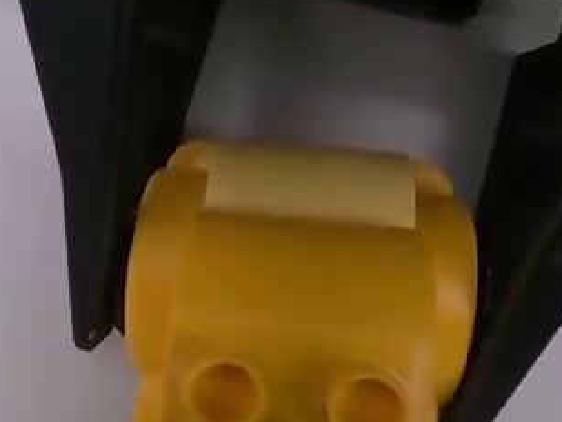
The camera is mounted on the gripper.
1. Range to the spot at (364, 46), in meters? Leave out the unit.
0.151
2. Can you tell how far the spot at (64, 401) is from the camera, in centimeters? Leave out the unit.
13.8
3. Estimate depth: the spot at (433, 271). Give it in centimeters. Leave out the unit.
9.3
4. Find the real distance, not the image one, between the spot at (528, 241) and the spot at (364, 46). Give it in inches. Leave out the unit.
2.6
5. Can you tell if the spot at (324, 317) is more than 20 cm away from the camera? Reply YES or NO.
NO
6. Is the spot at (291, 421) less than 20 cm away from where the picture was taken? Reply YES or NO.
YES
